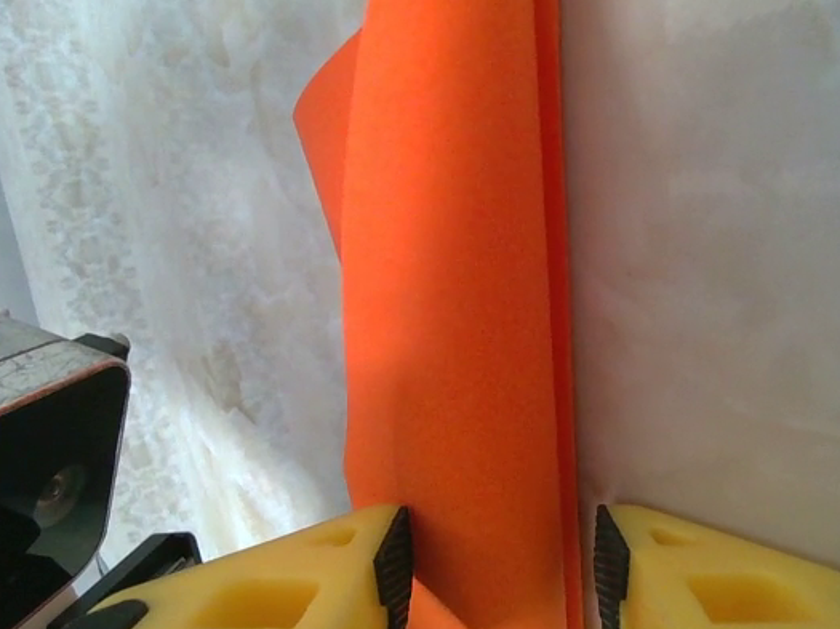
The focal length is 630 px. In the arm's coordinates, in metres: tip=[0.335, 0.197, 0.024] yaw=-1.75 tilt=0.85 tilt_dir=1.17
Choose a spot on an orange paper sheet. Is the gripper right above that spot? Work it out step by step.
Orange paper sheet: pixel (431, 119)
Spot straight below the gripper: (505, 536)
Error right in the picture ≈ 0.000 m
Error up in the picture ≈ 0.060 m
Picture right, in the arm's axes = (cos(yaw), sin(yaw)) = (cos(-1.75), sin(-1.75)) = (-0.178, -0.984)
Picture up, in the arm's axes = (-sin(yaw), cos(yaw)) = (0.984, -0.178)
Move = error right * picture right + error up * picture up = 0.000 * (-0.178, -0.984) + 0.060 * (0.984, -0.178) = (0.059, -0.011) m
Target = tip + move = (0.335, 0.197) + (0.059, -0.011) = (0.394, 0.186) m
Length of the move = sqrt(0.059^2 + (-0.011)^2) = 0.060 m
Lined up (within 0.02 m)? 0.060 >= 0.02, so no
